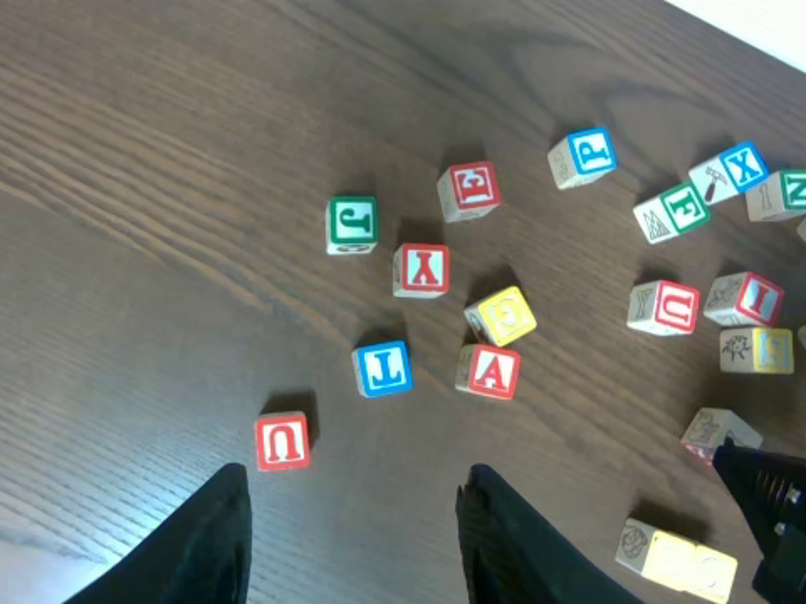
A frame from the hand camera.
Report the depth value at the blue block @ (383, 363). [centimeters] A rough figure will do. Format: JSON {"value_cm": 33}
need distance the yellow block @ (774, 361) to the blue block @ (383, 363)
[centimeters] A rough figure will do. Format: JSON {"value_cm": 27}
open gripper how much for the blue block @ (383, 363) in centimeters? A rough figure will do. Format: JSON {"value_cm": 3}
How much distance separates the camera from the yellow block @ (774, 361) in centimeters? A rough figure will do. Format: JSON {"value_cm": 36}
